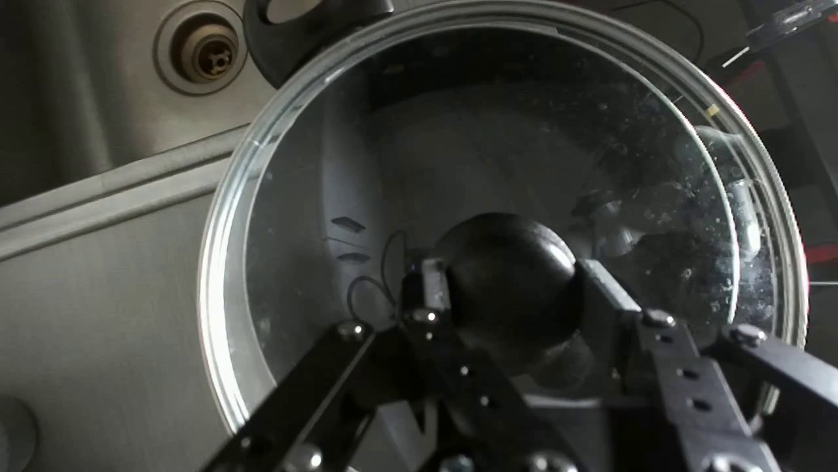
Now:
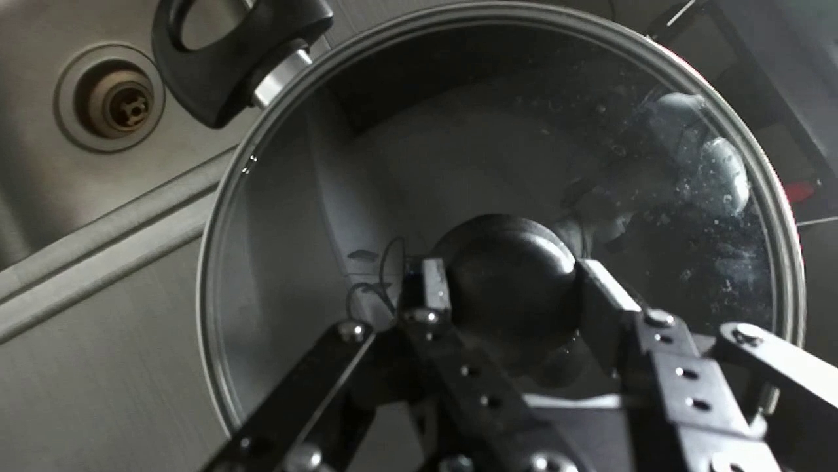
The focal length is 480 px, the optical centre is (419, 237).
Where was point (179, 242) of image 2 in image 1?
hidden
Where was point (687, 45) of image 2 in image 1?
[739, 91]
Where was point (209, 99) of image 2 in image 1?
[279, 65]
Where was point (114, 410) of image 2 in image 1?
[154, 311]
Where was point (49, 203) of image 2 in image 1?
[134, 129]
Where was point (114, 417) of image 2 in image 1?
[153, 317]
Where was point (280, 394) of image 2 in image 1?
on the gripper
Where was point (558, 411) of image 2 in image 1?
on the gripper
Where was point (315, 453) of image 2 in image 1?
on the gripper
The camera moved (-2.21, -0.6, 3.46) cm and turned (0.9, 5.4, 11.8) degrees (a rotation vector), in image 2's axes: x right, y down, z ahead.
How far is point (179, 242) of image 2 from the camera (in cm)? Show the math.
In image 1: hidden, so can't triangulate
Depth by eye ~ 31.8 cm
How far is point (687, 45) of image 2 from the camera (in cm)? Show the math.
In image 1: (739, 91)
Lens distortion: small
Corrected for the turn = (739, 91) rotated by (-0.9, -5.4, -11.8) degrees = (643, 52)
Shift in x = 643 - 687 = -44 px
Pixels from centre = 643 - 419 = 224 px
Depth = (focal length * move right - pixels from centre * move ahead) / shift = (480 * (-2.21) - 224 * 3.46) / (-44) = (-1060.8 - 775.04) / (-44) = -1835.84 / (-44) = 41.7 cm
